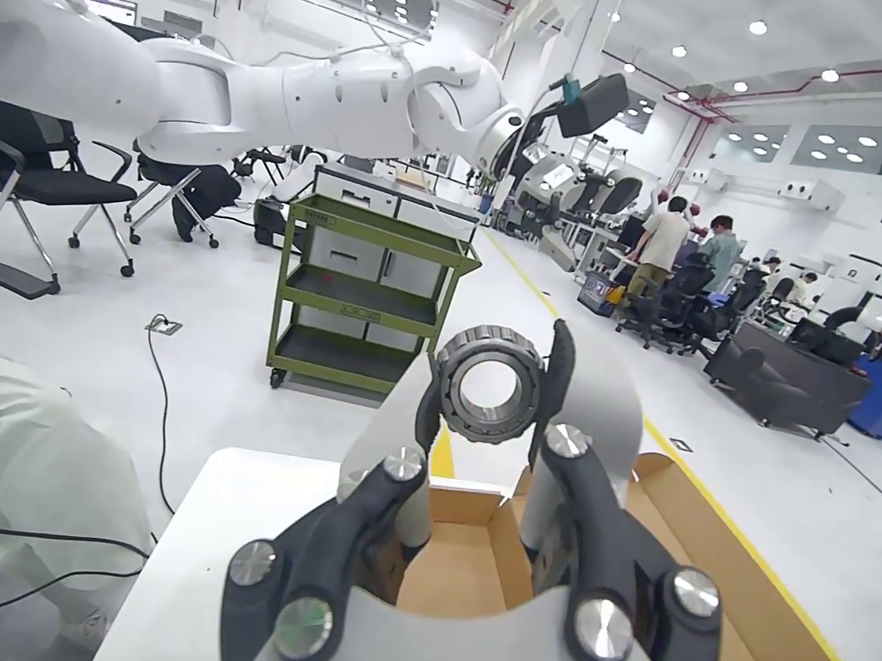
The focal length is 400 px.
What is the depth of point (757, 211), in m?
5.54
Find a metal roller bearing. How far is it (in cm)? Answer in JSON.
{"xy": [475, 345], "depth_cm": 12.2}
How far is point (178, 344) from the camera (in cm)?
166.1
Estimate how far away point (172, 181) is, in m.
2.31
